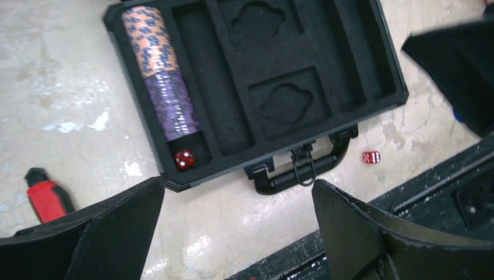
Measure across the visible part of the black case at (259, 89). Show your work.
Physical span ≈ 33.8 cm
Edge pixels: (134, 97), (404, 80)
Apparent span = √((404 - 134)² + (97 - 80)²) = 271 px
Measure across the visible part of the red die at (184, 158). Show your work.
Physical span ≈ 2.0 cm
Edge pixels: (176, 163), (193, 155)
Apparent span = √((193 - 176)² + (163 - 155)²) = 19 px
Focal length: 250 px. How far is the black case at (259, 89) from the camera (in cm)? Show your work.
Depth = focal length · physical span / apparent span = 250 · 33.8 / 271 = 31.2 cm
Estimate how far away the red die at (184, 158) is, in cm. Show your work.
Depth = focal length · physical span / apparent span = 250 · 2.0 / 19 = 26.3 cm
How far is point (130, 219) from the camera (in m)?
0.105
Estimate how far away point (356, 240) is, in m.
0.088
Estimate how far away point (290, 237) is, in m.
0.354
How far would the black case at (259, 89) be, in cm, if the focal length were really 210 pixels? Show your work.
Depth = focal length · physical span / apparent span = 210 · 33.8 / 271 = 26.2 cm
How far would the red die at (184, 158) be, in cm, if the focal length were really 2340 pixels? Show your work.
Depth = focal length · physical span / apparent span = 2340 · 2.0 / 19 = 246.3 cm
